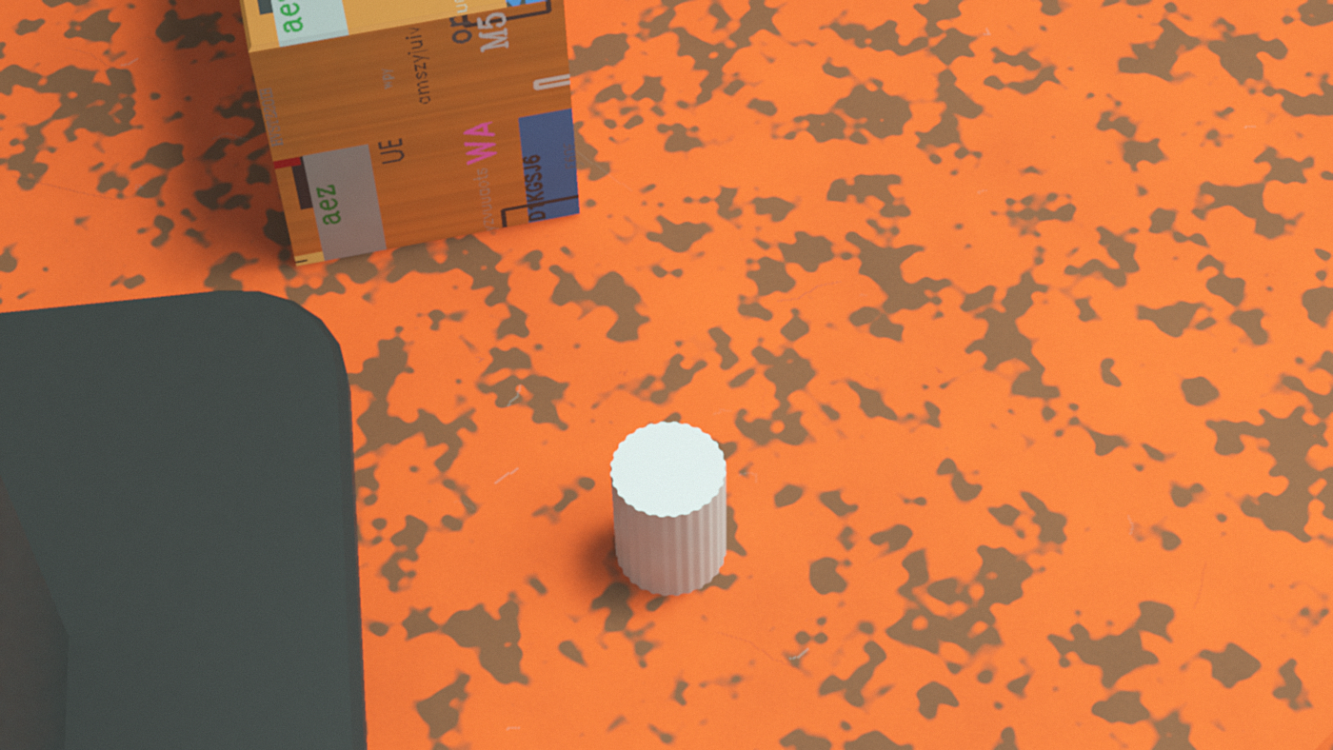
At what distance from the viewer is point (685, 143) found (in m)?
0.549

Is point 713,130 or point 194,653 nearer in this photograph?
point 194,653

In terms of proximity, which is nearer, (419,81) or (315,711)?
(315,711)

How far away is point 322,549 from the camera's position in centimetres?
47.4

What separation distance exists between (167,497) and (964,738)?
0.531ft

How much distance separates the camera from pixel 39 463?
1.600 ft

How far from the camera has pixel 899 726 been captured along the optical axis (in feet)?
1.509

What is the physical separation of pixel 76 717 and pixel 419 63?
5.65 inches

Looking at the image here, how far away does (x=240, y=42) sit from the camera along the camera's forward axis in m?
0.571

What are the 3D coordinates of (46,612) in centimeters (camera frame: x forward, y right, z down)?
(44.6, -11.3, 4.3)

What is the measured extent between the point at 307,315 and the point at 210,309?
2.0 cm

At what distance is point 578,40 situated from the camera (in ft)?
1.865

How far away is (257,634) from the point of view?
1.520ft

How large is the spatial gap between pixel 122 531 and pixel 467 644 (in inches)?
2.80

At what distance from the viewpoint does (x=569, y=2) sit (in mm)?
576

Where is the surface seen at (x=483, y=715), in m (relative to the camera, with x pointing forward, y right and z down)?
(0.463, -0.035, 0.064)

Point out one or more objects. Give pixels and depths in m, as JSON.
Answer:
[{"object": "cap", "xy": [669, 507], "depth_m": 0.457}]

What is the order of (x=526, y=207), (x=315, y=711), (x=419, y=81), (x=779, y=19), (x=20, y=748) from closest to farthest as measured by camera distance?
(x=20, y=748)
(x=315, y=711)
(x=419, y=81)
(x=526, y=207)
(x=779, y=19)
